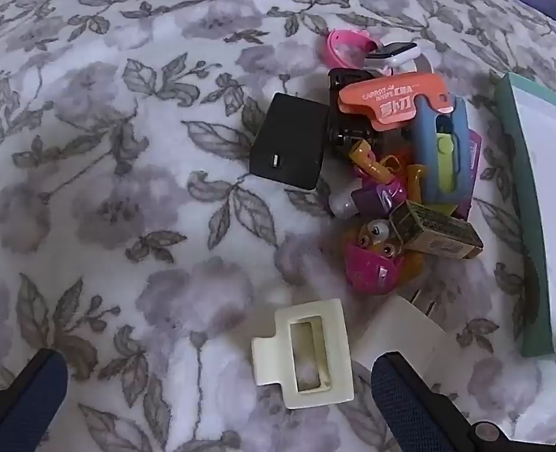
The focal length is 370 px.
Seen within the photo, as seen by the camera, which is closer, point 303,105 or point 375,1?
point 303,105

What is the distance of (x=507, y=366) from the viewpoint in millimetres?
196

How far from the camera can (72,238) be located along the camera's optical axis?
20.7 centimetres

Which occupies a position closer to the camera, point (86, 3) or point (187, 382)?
point (187, 382)

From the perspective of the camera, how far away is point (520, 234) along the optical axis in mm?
233

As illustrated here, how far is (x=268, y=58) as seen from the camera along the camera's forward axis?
10.88 inches

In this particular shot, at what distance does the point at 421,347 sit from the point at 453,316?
4.9cm

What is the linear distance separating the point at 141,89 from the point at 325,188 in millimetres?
160

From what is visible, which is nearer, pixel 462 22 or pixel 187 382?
pixel 187 382

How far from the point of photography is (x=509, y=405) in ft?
0.608

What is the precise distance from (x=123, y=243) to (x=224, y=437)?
129 mm

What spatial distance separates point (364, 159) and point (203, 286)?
11.3 cm

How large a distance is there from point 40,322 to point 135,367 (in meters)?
0.070

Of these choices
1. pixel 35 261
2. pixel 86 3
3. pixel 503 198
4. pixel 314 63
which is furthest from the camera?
pixel 86 3

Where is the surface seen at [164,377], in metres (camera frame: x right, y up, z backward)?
(-0.060, -0.083, -0.180)

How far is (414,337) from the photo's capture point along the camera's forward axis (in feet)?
0.574

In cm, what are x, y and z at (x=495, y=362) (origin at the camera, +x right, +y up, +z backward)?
(14.6, -8.4, -19.6)

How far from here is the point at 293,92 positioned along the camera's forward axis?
263 mm

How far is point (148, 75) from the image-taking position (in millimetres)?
261

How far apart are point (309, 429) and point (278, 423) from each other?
0.68 inches

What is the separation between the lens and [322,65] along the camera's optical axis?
0.907 ft

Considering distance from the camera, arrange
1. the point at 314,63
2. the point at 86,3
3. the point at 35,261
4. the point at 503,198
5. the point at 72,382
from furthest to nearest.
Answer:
the point at 86,3 → the point at 314,63 → the point at 503,198 → the point at 35,261 → the point at 72,382

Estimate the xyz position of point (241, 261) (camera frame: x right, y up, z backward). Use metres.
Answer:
(-0.021, -0.021, -0.210)
